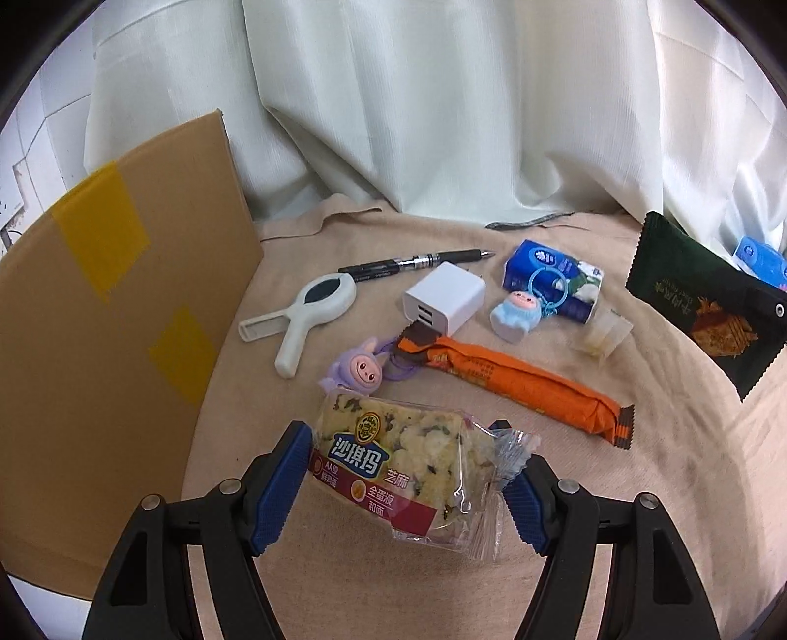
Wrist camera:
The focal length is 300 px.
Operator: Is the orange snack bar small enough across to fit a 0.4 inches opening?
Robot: no
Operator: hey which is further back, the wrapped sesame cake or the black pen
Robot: the black pen
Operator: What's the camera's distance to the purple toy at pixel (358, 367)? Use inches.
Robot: 6.3 inches
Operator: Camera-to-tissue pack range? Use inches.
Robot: 7.3 inches
